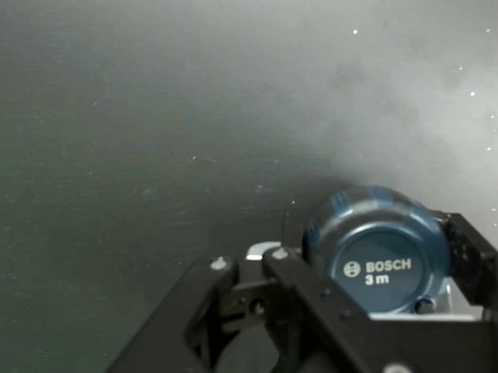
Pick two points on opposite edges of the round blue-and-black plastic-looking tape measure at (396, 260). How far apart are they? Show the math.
True size ≈ 5.7 cm
Edge pixels: (327, 202), (437, 295)
Size in the image = √((437 − 327)² + (295 − 202)²) = 144 px
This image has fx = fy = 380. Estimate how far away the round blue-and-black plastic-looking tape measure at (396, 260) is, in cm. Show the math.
Depth = focal length × true size / size in the image = 380 × 5.7 / 144 = 15.0 cm
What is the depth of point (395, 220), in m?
0.146
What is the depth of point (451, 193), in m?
0.197
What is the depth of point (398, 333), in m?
0.090
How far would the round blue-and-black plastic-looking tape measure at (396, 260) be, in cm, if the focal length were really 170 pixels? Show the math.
Depth = focal length × true size / size in the image = 170 × 5.7 / 144 = 6.7 cm
